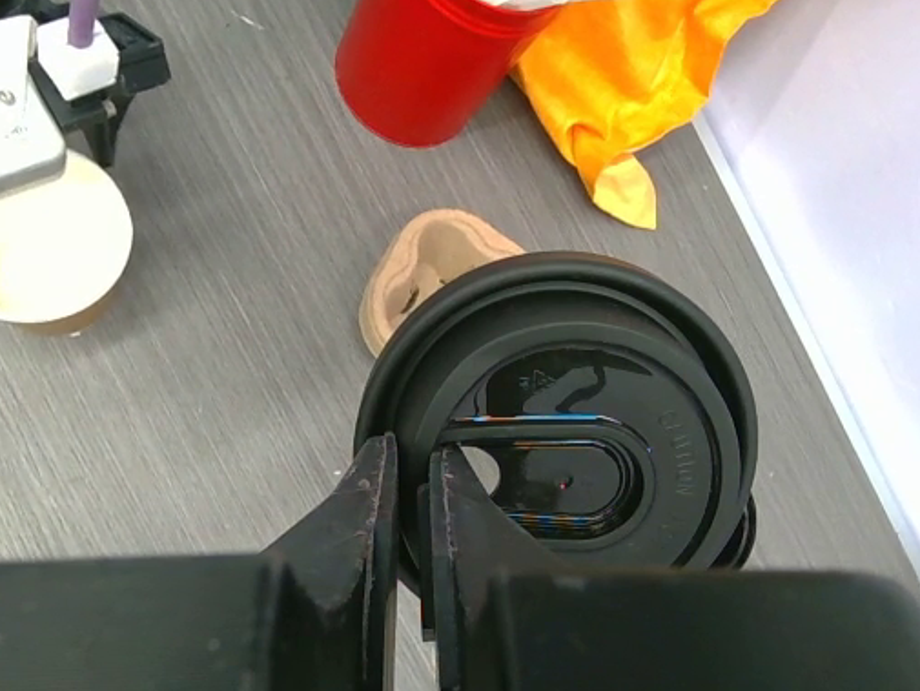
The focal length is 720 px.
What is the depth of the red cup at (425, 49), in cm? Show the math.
Actual span ~ 9.9 cm
Opposite edges: (354, 12), (496, 87)
Apparent span = sqrt((496 - 354)**2 + (87 - 12)**2) = 161 px
Depth = focal length * actual span / apparent span = 720 * 9.9 / 161 = 44.3 cm
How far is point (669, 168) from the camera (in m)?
0.591
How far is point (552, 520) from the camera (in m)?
0.148
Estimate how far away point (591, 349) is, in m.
0.137
